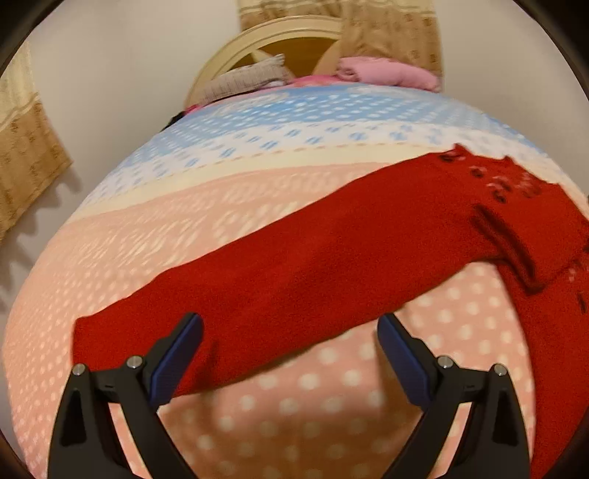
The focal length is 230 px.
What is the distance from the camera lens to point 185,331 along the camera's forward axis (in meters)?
0.092

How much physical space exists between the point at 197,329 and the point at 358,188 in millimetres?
195

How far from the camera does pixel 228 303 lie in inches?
5.78

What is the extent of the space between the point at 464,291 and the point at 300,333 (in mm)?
120

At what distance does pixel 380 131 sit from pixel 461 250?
290 millimetres

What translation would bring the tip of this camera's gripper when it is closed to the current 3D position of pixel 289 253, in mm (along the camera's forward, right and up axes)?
(41, 2, 33)

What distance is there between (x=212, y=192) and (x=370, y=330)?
0.239m

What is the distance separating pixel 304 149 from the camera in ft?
1.024

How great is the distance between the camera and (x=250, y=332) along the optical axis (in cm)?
12.8

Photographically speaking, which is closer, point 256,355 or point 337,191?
point 256,355

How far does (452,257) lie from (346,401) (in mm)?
127

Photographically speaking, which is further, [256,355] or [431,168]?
[431,168]

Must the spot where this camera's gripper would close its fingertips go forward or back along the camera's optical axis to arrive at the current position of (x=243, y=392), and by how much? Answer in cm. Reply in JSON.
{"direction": "back", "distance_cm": 2.3}

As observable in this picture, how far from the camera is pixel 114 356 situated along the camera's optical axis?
0.407 feet

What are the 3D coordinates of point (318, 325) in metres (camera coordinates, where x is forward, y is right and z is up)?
(0.126, 0.019, -0.043)

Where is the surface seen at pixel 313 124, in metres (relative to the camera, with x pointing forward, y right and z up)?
(0.393, 0.053, 0.250)

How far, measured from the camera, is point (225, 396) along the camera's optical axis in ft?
0.350

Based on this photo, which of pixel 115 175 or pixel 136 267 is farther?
pixel 115 175

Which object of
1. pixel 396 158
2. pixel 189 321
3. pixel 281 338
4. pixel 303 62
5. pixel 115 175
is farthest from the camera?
pixel 303 62

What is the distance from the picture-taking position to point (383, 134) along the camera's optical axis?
0.322m

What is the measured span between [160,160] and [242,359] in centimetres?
50.5

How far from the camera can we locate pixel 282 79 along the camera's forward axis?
1.131 metres

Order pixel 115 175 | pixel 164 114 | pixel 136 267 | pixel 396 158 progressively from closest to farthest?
1. pixel 136 267
2. pixel 396 158
3. pixel 115 175
4. pixel 164 114

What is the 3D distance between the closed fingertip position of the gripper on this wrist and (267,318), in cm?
1.3

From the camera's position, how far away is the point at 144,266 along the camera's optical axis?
19.5 cm

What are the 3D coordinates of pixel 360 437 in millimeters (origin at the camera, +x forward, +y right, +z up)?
(80, 37, -95)

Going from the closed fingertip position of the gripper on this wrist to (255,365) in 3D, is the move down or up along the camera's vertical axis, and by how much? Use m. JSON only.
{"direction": "down", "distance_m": 0.030}
